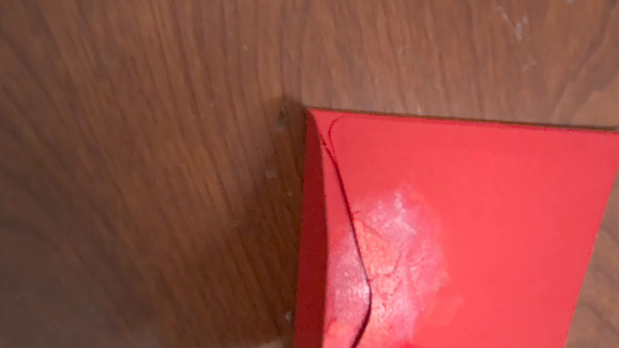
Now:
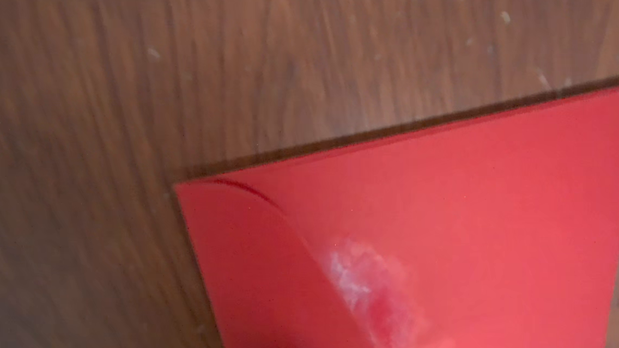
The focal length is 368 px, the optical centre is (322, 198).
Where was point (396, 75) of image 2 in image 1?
[389, 10]
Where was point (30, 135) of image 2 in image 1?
[111, 51]
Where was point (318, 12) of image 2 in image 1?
out of view
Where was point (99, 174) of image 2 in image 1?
[161, 84]
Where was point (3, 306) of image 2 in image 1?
[83, 195]
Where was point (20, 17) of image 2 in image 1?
out of view
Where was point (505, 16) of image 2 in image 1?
out of view
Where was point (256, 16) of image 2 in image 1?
out of view
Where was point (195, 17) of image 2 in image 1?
out of view
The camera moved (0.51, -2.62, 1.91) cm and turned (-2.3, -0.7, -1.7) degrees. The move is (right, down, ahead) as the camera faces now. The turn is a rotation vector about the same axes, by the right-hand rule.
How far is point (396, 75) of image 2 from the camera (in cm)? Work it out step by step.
In image 1: (389, 10)
Lens distortion: small, but non-square pixels can throw off triangulation
Depth by eye: about 7.6 cm
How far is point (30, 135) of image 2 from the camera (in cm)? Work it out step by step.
In image 1: (111, 51)
Lens distortion: small, but non-square pixels can throw off triangulation
Depth by eye: about 6.5 cm
